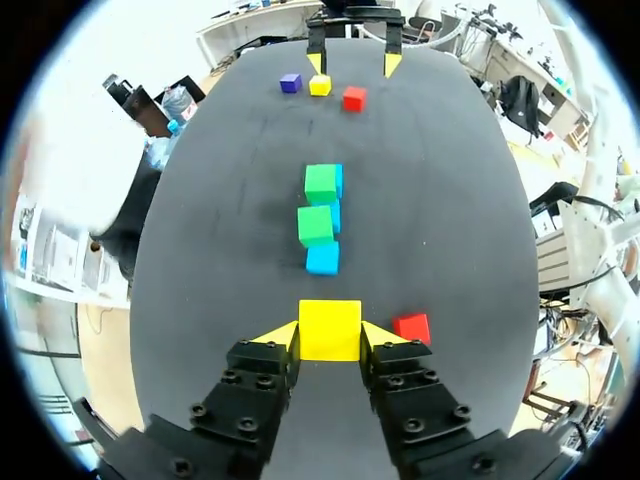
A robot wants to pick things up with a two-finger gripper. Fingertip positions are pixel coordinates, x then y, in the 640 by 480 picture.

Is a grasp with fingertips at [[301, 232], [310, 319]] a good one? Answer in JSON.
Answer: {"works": false, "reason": "finger_hits_object"}

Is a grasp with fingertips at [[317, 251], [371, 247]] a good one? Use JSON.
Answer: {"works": false, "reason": "finger_hits_object"}

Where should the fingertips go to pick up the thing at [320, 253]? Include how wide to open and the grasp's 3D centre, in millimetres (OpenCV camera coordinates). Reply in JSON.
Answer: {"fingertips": [[294, 246], [347, 242]], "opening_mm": 55, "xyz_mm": [-9, 0, 214]}

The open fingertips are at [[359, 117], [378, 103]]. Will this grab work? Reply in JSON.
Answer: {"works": false, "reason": "slips"}

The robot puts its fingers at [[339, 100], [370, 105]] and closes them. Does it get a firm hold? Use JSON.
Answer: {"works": true}

